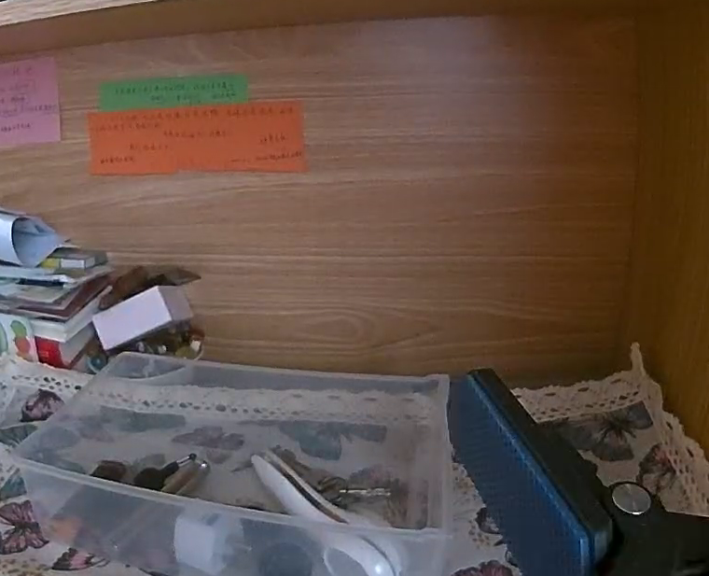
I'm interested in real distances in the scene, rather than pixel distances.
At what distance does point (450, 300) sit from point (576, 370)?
160 mm

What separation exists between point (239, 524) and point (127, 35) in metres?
0.373

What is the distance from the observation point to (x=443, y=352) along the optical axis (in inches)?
21.82

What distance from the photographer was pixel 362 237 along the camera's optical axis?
518mm

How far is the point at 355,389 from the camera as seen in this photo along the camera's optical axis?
1.366 feet

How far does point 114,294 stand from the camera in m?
0.461

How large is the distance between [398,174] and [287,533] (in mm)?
323

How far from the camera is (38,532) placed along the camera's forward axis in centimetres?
32.1

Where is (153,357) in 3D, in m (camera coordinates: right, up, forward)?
(-0.153, -0.056, 0.425)

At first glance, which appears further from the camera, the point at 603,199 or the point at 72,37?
the point at 603,199

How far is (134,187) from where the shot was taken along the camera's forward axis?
505 mm

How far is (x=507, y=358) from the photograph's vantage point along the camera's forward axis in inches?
21.87

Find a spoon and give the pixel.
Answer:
[328, 517]

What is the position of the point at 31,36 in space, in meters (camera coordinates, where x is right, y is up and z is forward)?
(-0.226, 0.180, 0.336)

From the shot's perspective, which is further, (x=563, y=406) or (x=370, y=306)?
(x=370, y=306)

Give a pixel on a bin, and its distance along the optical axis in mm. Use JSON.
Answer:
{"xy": [249, 428], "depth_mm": 463}

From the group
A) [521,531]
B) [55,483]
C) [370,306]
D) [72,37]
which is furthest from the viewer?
[370,306]

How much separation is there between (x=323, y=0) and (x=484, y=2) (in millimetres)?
125

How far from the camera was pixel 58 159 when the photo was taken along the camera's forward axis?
0.495 m
